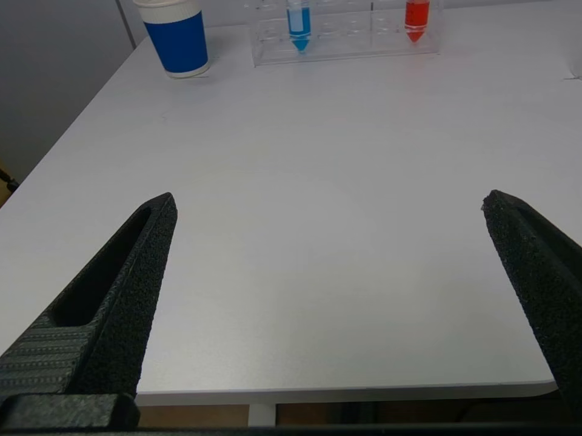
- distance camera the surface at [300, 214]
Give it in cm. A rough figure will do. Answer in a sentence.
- Relative to the camera, the surface at [300, 214] sits at a depth of 32 cm.
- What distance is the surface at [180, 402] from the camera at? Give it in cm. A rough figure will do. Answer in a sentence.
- The camera is separated from the surface at [180, 402] by 23 cm.
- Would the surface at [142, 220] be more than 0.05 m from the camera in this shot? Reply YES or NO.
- YES.
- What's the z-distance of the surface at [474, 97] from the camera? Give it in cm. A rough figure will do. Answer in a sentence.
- The surface at [474, 97] is at a depth of 42 cm.
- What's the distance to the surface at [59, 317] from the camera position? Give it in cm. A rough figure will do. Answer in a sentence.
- Along the camera's viewing axis, the surface at [59, 317] is 8 cm out.
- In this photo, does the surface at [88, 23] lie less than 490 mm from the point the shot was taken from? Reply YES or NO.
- NO.
